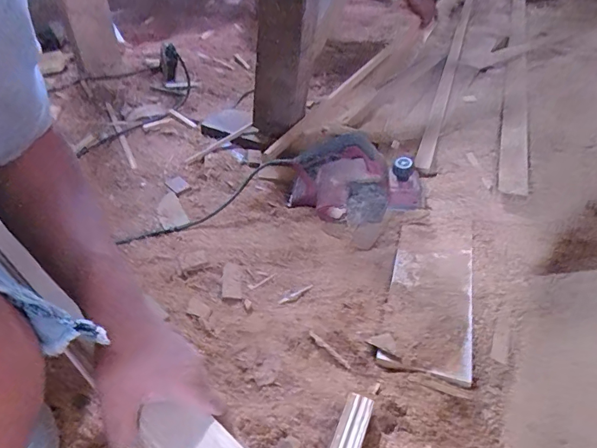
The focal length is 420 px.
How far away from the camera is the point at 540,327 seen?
63.3 centimetres

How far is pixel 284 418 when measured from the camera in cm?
51.1

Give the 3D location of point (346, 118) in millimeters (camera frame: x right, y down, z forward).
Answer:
(139, -302, 1208)

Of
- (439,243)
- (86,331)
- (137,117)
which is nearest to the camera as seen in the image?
(86,331)

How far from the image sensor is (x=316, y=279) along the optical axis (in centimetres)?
72.4

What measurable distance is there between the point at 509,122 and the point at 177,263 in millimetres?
939

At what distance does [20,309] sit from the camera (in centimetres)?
26.0

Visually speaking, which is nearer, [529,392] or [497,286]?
[529,392]

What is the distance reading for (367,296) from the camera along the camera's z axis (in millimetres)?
689

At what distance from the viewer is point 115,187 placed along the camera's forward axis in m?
0.922

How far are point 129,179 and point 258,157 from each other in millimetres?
294

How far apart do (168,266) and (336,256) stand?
0.971 ft

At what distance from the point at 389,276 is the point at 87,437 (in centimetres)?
49.4

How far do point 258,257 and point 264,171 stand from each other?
272mm

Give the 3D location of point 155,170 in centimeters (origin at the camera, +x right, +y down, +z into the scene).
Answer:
(-33.5, -12.6, 98.6)

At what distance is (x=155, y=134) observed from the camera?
1123 mm

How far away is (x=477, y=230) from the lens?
2.702ft

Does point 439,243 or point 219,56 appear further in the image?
point 219,56

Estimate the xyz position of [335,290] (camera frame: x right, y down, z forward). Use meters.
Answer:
(0.062, 0.111, 0.700)

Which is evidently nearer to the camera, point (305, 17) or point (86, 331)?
point (86, 331)

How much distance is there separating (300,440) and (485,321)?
346 mm

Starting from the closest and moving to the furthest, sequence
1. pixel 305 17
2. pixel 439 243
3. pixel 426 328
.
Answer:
1. pixel 426 328
2. pixel 439 243
3. pixel 305 17

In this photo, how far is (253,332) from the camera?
2.073ft
